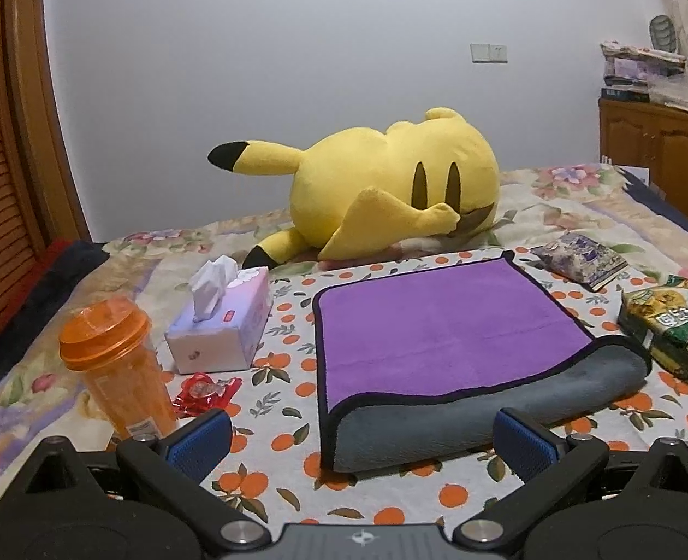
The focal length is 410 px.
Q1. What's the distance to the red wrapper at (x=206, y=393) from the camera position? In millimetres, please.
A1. 375

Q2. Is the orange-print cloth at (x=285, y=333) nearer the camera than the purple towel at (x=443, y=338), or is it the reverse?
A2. purple towel

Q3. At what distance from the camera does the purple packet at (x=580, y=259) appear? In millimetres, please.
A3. 499

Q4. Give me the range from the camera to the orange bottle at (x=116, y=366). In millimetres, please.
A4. 267

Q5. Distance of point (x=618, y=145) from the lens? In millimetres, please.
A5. 1555

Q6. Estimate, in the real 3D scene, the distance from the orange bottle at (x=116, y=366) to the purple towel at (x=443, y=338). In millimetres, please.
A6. 322

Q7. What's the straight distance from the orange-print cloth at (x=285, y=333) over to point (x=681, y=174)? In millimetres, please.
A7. 1643

